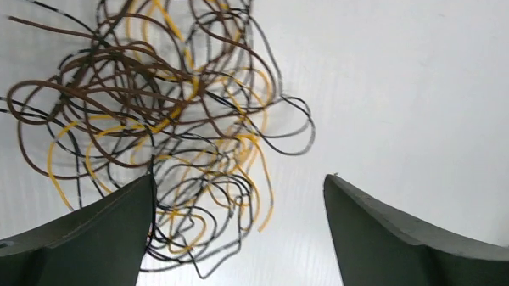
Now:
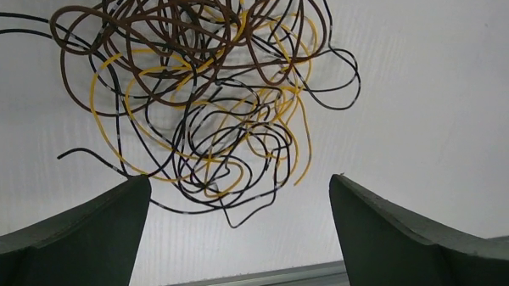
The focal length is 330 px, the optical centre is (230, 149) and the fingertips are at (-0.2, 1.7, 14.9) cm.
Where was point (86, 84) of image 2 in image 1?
[45, 150]
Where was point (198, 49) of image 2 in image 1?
[155, 109]
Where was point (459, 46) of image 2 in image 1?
[401, 85]
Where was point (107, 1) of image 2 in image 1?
[62, 72]
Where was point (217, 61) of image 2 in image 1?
[174, 119]
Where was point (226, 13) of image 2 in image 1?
[179, 76]
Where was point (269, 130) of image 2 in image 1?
[231, 178]
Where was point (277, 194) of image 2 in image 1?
[243, 242]
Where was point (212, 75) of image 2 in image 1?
[171, 131]
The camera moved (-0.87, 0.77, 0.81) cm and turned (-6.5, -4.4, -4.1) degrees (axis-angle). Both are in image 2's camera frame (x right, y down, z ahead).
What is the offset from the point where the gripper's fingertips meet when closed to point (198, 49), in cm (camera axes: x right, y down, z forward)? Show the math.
Same point in image 1: (155, 109)
Lens distortion: small
Corrected for the turn = (155, 109) rotated by (6.5, 4.4, 4.1) degrees = (184, 67)
Disparity in y = 67 - 49 = 18 px
Pixels from centre = 67 - 149 = -82 px
Depth = (focal length * move down - pixels from centre * move ahead) / disparity = (330 * 0.77 - (-82) * 0.81) / 18 = (254.1 - (-66.42)) / 18 = 320.52 / 18 = 17.8 cm
Right of the camera = (x - centre x) * depth / focal length = (198 - 230) * 17.8 / 330 = -1.7 cm
Down from the camera = (y - centre y) * depth / focal length = (49 - 149) * 17.8 / 330 = -5.4 cm
Offset = (right, down, depth) - fingertips = (-1.7, -5.4, 17.8) - (-0.2, 1.7, 14.9) = (-1.5, -7.1, 2.9) cm
Between the fingers? no
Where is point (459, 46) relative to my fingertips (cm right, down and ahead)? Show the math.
Same point in image 1: (401, 85)
Lens distortion: too large to triangulate
Depth by eye: about 24.9 cm
Right of the camera: about 18.1 cm
Down from the camera: about -8.2 cm
Offset = (right, down, depth) - fingertips = (18.1, -8.2, 24.9) - (-0.2, 1.7, 14.9) = (18.3, -9.9, 10.0) cm
Between the fingers? no
